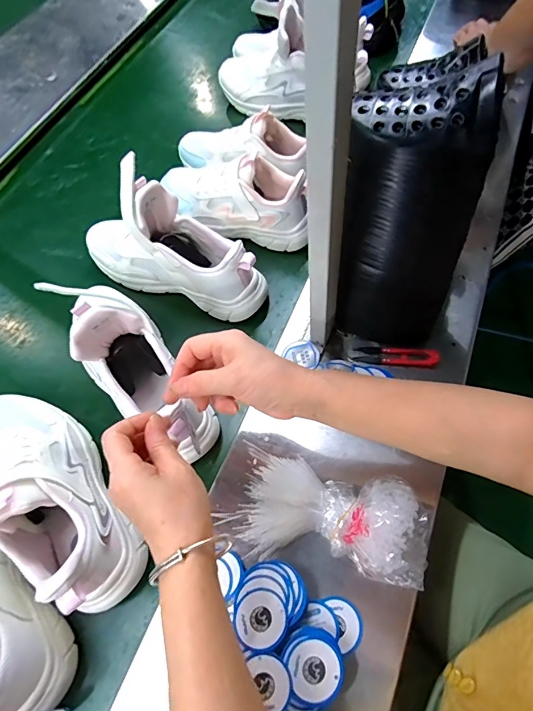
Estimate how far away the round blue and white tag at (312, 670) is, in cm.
35.4
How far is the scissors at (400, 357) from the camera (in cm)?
51.7
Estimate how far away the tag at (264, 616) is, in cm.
36.9
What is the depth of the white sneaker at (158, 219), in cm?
53.1
